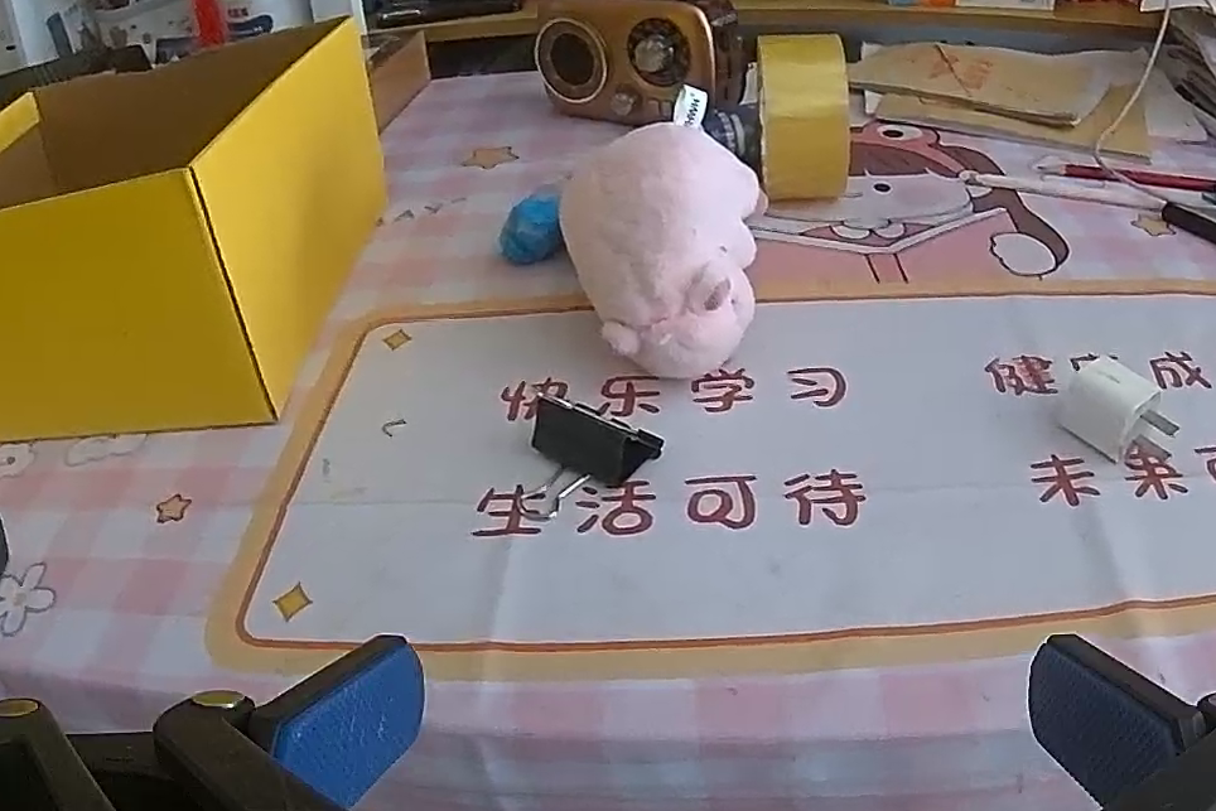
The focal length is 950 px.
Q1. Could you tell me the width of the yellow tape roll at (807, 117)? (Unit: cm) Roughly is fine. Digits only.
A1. 5

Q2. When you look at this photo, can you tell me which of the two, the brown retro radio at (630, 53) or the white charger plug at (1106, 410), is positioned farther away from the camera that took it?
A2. brown retro radio

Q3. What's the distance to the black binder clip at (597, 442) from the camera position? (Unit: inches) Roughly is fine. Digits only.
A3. 13

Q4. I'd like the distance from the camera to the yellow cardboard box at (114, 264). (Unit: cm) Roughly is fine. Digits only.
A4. 32

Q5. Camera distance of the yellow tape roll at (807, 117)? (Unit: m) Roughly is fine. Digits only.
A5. 0.45

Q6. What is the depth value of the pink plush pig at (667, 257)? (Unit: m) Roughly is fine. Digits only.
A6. 0.35

